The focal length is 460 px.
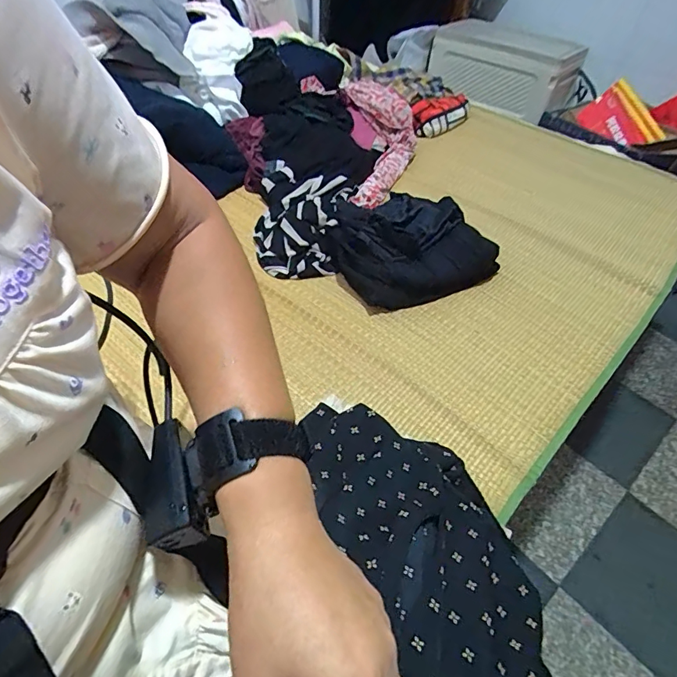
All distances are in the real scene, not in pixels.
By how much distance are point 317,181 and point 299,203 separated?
10.4cm

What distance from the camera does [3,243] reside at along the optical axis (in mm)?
165

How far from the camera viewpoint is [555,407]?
58.8 cm

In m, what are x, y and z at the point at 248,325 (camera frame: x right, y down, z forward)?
(-0.056, -0.008, 0.284)

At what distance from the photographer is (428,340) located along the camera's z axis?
65.6 centimetres

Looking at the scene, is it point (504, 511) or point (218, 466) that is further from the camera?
point (504, 511)

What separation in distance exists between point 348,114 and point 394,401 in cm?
69.5

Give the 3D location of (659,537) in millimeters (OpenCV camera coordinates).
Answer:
(687, 426, 977)

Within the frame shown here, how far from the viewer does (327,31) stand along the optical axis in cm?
158.9

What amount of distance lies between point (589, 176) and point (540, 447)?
2.502 ft

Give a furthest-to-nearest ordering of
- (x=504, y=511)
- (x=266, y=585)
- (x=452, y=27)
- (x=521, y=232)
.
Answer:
(x=452, y=27) → (x=521, y=232) → (x=504, y=511) → (x=266, y=585)

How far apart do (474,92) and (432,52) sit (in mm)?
221

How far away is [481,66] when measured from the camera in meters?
1.626

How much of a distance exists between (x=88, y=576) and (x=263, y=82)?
3.386 feet

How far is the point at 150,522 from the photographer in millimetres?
255

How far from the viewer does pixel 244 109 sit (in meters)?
1.016

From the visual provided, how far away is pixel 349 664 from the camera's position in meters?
0.194

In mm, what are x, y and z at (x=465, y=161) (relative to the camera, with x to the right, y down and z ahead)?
(304, -424, 1099)

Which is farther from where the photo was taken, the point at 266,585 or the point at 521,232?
the point at 521,232

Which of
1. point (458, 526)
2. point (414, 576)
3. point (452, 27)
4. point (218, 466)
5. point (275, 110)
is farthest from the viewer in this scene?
point (452, 27)

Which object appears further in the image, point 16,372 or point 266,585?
point 266,585

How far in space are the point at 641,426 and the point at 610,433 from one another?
0.119 meters

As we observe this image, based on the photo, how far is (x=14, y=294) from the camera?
0.170 meters
